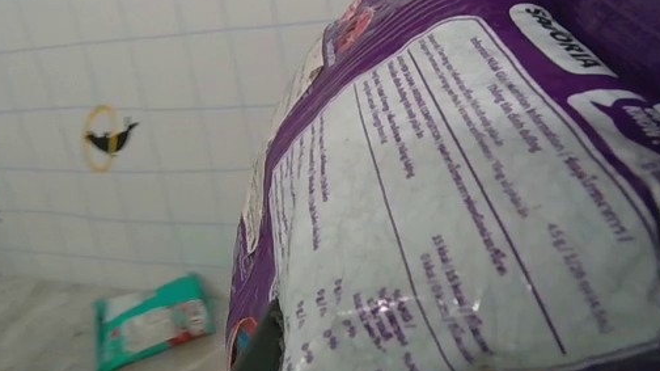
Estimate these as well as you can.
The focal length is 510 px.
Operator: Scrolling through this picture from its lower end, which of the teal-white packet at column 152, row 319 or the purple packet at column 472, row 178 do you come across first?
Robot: The teal-white packet.
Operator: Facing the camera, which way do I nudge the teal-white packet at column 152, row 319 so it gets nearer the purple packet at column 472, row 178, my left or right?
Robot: Left.
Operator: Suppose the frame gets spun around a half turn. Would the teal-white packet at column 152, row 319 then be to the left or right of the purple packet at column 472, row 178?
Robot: Right.
